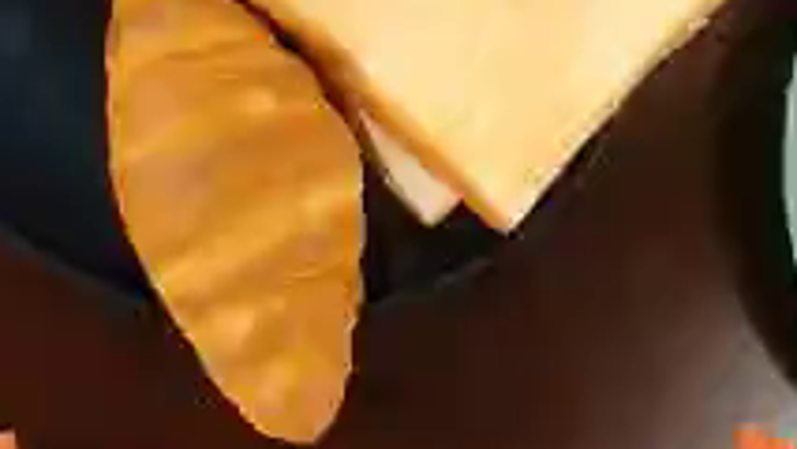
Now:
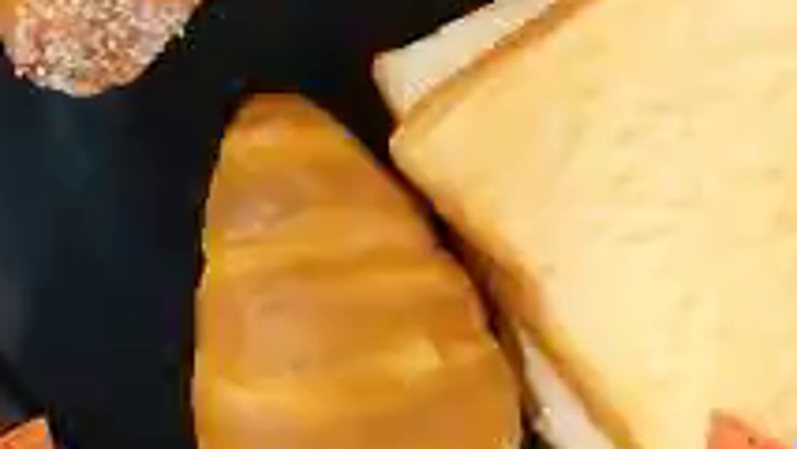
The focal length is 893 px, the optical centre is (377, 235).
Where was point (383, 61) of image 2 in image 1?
out of view
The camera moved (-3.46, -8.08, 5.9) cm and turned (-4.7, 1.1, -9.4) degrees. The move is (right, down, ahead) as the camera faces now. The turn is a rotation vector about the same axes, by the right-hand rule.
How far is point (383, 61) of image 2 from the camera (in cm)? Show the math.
Same point in image 1: out of view, so can't triangulate
Depth by eye: about 19.8 cm
